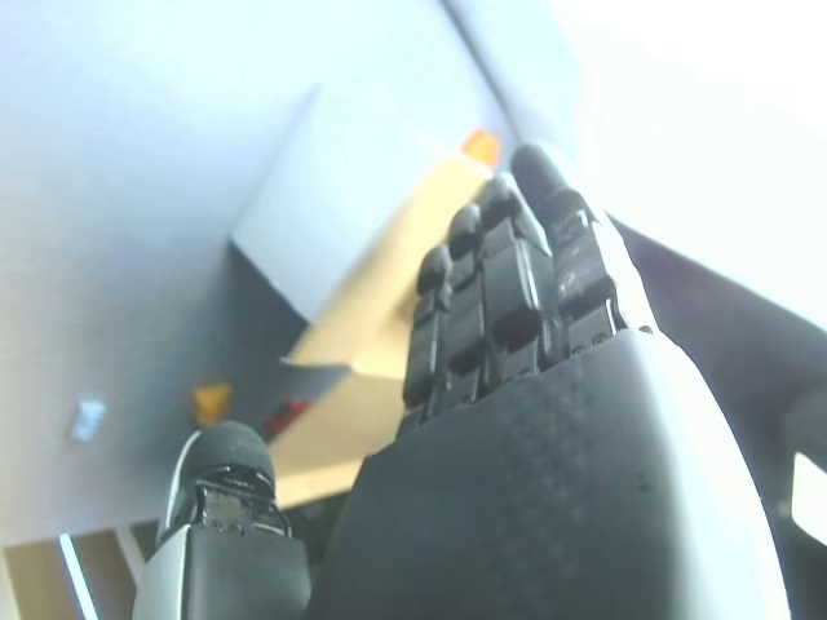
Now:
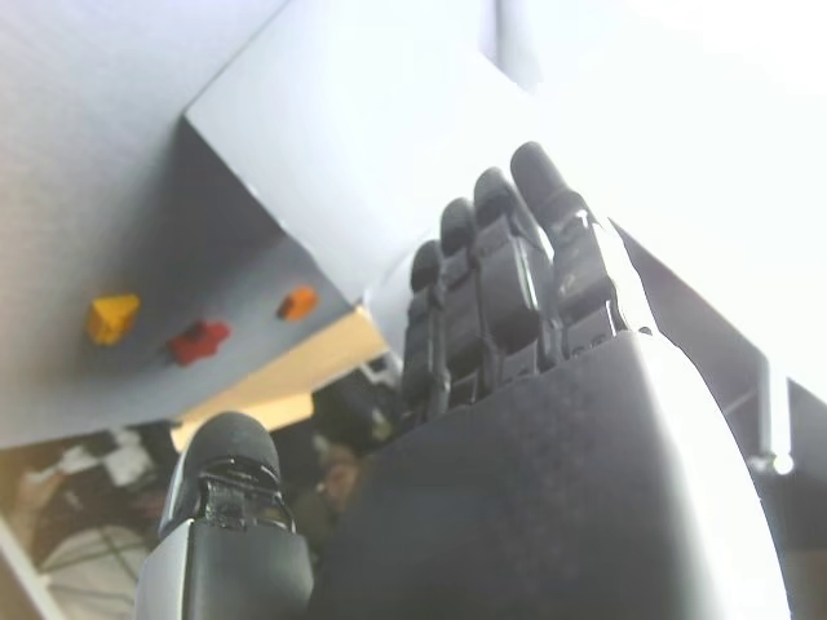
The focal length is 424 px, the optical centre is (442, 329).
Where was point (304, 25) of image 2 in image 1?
[299, 150]
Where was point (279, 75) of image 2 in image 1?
[286, 192]
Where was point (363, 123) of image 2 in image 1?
[342, 211]
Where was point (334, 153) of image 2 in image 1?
[323, 240]
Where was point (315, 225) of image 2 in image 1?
[314, 299]
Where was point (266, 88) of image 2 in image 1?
[278, 204]
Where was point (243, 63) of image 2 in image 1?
[263, 190]
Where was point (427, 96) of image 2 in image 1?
[385, 177]
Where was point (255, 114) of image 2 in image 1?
[271, 225]
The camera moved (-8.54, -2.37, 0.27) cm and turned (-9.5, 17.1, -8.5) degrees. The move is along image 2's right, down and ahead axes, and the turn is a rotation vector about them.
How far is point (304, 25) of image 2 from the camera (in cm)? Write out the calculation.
Same point in image 1: (299, 150)
Lens distortion: small
Corrected for the turn = (299, 150) rotated by (9.5, -17.1, 8.5) degrees = (156, -17)
Shift in x = 156 − 304 = -148 px
Pixels from centre = 156 − 442 = -286 px
Depth = (focal length × move right − pixels from centre × move ahead) / shift = (424 × (-8.54) − (-286) × 0.27) / (-148) = (-3620.96 − (-77.22)) / (-148) = -3543.74 / (-148) = 23.9 cm
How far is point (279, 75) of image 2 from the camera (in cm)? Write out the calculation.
Same point in image 1: (286, 192)
Lens distortion: small
Corrected for the turn = (286, 192) rotated by (9.5, -17.1, 8.5) degrees = (133, 36)
Shift in x = 133 − 279 = -146 px
Pixels from centre = 133 − 442 = -309 px
Depth = (focal length × move right − pixels from centre × move ahead) / shift = (424 × (-8.54) − (-309) × 0.27) / (-146) = (-3620.96 − (-83.43)) / (-146) = -3537.53 / (-146) = 24.2 cm
